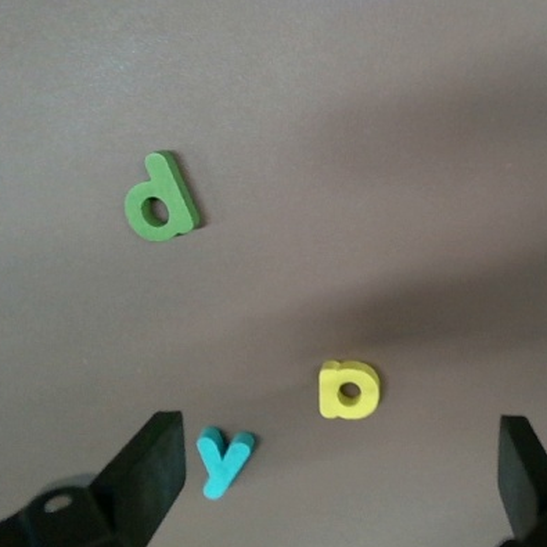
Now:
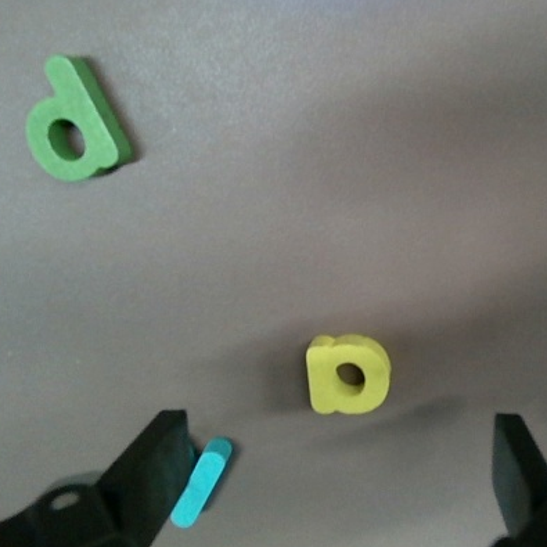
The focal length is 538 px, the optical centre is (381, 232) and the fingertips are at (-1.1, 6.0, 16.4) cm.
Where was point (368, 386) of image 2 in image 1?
[363, 399]
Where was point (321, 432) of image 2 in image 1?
[327, 429]
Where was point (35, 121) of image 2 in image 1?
[133, 197]
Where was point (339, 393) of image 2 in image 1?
[341, 404]
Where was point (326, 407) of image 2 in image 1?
[330, 414]
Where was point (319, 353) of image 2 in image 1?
[328, 374]
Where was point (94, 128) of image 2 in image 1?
[177, 204]
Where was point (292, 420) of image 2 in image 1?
[305, 418]
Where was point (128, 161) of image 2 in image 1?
[197, 227]
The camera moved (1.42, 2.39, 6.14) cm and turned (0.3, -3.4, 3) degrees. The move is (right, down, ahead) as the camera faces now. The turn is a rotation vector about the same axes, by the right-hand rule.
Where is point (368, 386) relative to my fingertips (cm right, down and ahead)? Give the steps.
In image 1: (363, 399)
Lens distortion: small
With the camera's turn undone = (363, 399) rotated by (-0.3, 3.4, -3) degrees = (404, 402)
Shift in x = 404 − 368 = 36 px
Pixels from centre = 404 − 381 = 23 px
Depth = (focal length × move right − pixels from centre × move ahead) / shift = (538 × 1.42 − 23 × 6.14) / 36 = (763.96 − 141.22) / 36 = 622.74 / 36 = 17.3 cm
Right of the camera = (x − centre x) × depth / focal length = (368 − 381) × 17.3 / 538 = -0.4 cm
Down from the camera = (y − centre y) × depth / focal length = (386 − 232) × 17.3 / 538 = 5.0 cm
Offset = (right, down, depth) − fingertips = (-0.4, 5.0, 17.3) − (-1.1, 6.0, 16.4) = (0.7, -1.0, 0.9) cm
If I closed now, would that point be between the fingertips? maybe
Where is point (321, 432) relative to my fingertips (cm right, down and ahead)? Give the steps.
In image 1: (327, 429)
Lens distortion: small
With the camera's turn undone = (327, 429) rotated by (-0.3, 3.4, -3) degrees = (369, 433)
Shift in x = 369 − 321 = 48 px
Pixels from centre = 369 − 381 = -12 px
Depth = (focal length × move right − pixels from centre × move ahead) / shift = (538 × 1.42 − (-12) × 6.14) / 48 = (763.96 − (-73.68)) / 48 = 837.64 / 48 = 17.5 cm
Right of the camera = (x − centre x) × depth / focal length = (321 − 381) × 17.5 / 538 = -2.0 cm
Down from the camera = (y − centre y) × depth / focal length = (432 − 232) × 17.5 / 538 = 6.5 cm
Offset = (right, down, depth) − fingertips = (-2.0, 6.5, 17.5) − (-1.1, 6.0, 16.4) = (-0.9, 0.5, 1.1) cm
If I closed now, would that point be between the fingertips? maybe
